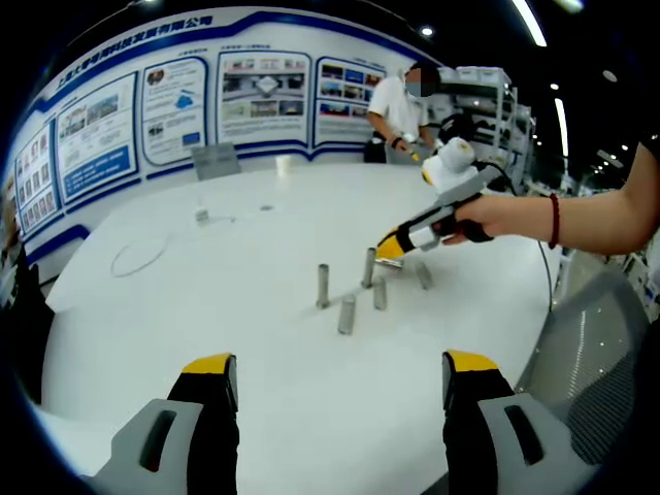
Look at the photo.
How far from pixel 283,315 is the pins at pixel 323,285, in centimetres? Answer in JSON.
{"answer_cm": 6.2}
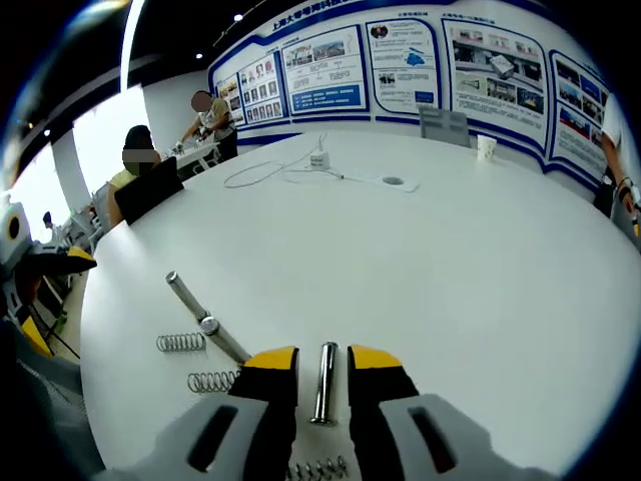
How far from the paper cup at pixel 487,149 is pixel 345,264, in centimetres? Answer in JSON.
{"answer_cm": 65.2}
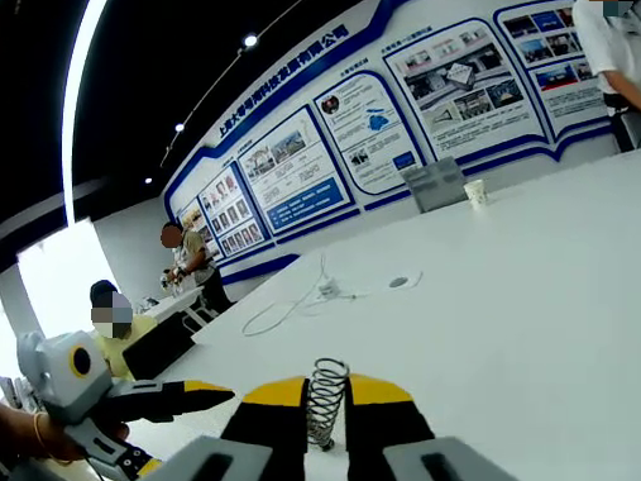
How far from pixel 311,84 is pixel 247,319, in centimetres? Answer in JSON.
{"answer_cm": 225.3}
